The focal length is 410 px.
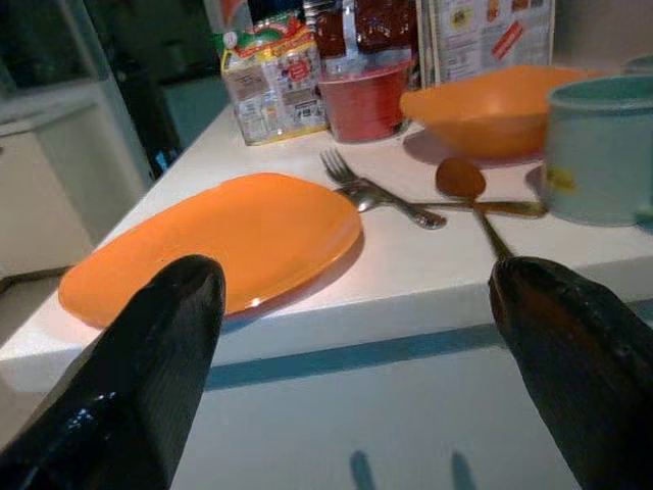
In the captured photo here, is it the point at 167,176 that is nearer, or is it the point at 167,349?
the point at 167,349

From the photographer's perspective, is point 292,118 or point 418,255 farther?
point 292,118

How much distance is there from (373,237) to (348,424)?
14.3cm

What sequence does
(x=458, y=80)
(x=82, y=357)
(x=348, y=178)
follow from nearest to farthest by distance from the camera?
(x=82, y=357) < (x=348, y=178) < (x=458, y=80)

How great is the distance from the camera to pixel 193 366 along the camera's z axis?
80 millimetres

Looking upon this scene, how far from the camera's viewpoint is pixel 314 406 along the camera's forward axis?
0.304m

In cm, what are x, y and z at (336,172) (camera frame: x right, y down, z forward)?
(1.0, -7.1, 43.2)

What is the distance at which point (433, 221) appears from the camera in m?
0.309

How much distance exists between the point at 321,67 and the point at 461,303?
44.7 cm

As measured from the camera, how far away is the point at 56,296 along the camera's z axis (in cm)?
32.3

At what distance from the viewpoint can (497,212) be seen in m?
0.303

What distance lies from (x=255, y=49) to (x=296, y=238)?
402 millimetres

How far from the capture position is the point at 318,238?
305mm

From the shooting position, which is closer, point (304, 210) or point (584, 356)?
point (584, 356)

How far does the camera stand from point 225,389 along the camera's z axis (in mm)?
291

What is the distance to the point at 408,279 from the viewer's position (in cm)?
25.7

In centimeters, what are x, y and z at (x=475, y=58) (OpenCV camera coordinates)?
(17.8, -21.5, 49.2)

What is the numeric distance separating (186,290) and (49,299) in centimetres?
31.1

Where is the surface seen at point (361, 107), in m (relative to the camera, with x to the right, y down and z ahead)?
(0.043, -0.159, 0.499)

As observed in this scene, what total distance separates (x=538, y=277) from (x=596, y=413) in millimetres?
27

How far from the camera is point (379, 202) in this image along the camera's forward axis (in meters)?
0.351

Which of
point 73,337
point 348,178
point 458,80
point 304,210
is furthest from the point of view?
point 458,80

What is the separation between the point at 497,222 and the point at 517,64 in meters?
0.303
